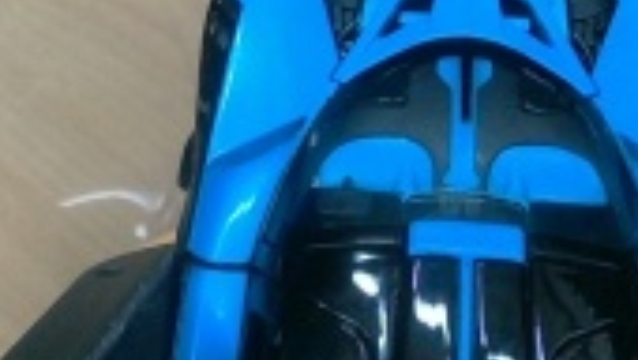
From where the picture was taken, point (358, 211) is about 3 inches away.
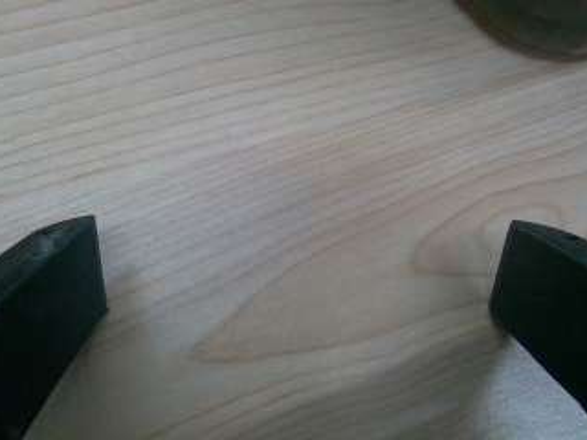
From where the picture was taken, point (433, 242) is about 4 inches away.
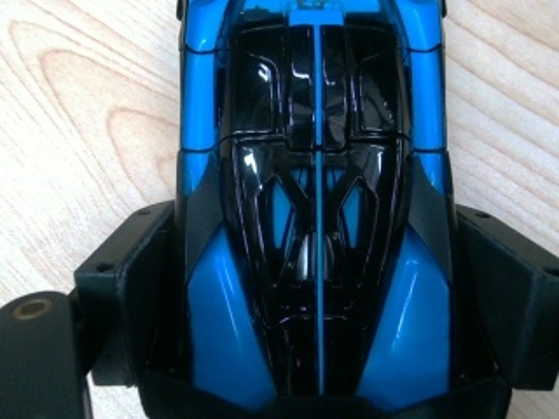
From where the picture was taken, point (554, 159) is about 4 inches away.
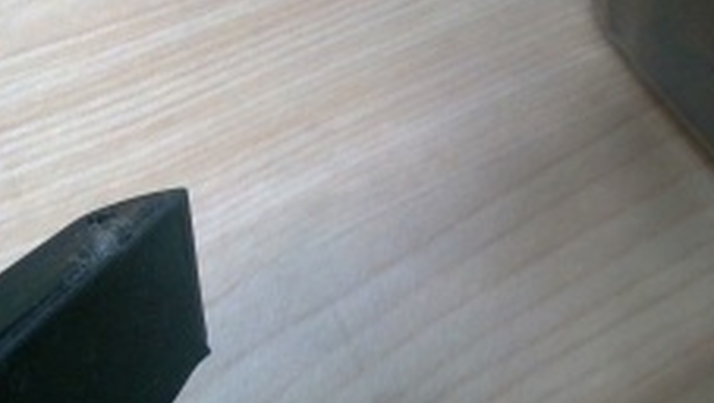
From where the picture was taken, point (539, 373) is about 5 inches away.
